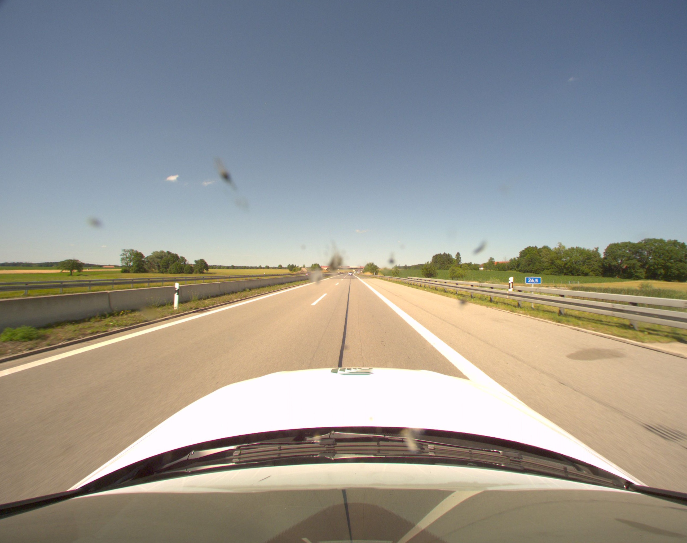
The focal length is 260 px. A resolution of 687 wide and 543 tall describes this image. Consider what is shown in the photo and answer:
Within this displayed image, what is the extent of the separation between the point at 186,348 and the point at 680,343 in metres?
9.64

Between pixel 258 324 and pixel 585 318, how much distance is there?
9.55m

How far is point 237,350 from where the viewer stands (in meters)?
5.04

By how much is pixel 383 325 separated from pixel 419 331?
3.38 feet

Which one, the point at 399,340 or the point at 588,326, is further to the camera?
the point at 588,326

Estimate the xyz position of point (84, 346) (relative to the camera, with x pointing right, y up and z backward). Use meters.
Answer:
(-5.53, -1.59, -5.38)

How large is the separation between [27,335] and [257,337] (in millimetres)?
4820

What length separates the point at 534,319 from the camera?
25.5 ft

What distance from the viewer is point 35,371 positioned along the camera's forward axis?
13.6ft

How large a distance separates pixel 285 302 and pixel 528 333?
996 centimetres

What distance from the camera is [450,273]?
67.2 m

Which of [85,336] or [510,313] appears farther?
[510,313]

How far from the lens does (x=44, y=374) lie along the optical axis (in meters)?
3.94

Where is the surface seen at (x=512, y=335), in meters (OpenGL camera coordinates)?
(3.75, -1.47, -5.86)

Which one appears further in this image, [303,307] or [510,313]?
[303,307]

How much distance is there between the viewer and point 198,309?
11.0 metres

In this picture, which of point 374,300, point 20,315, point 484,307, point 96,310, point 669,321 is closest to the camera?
point 669,321

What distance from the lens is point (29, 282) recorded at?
16.9 m

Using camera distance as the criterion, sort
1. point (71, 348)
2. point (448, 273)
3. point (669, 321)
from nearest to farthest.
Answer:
point (669, 321) < point (71, 348) < point (448, 273)

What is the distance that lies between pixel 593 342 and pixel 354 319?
5558mm

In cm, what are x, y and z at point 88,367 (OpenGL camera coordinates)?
(-429, -159, -423)

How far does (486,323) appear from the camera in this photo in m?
7.27

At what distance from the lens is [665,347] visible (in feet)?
15.3
